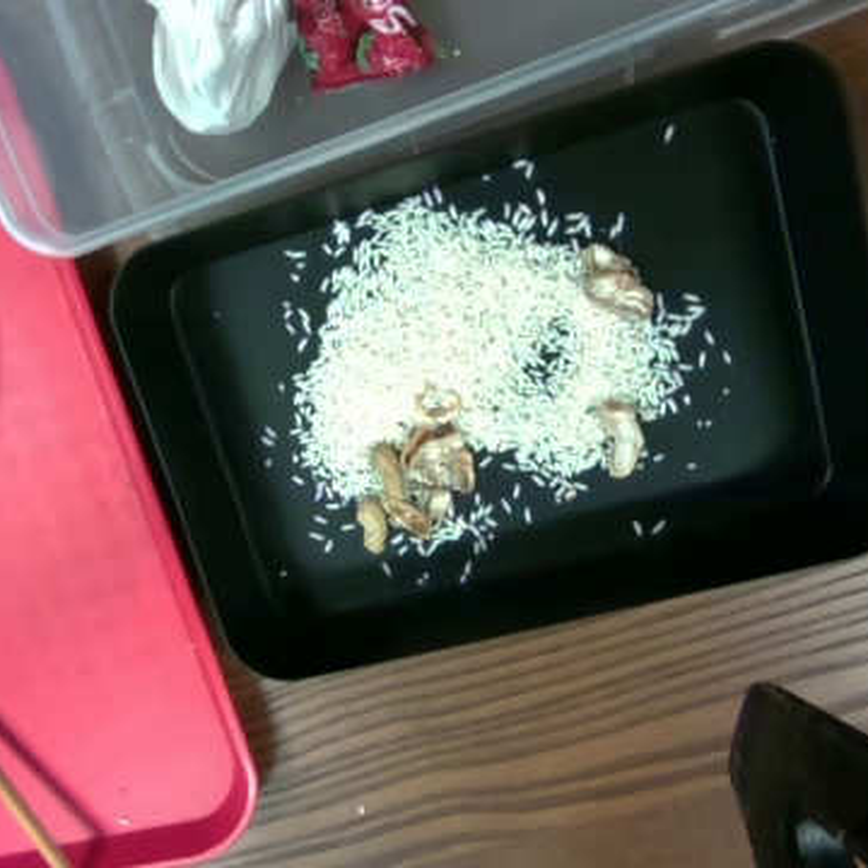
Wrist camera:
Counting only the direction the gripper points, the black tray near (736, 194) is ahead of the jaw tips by 24.1 centimeters.
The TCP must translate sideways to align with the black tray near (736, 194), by 14.5 centimeters to the right.
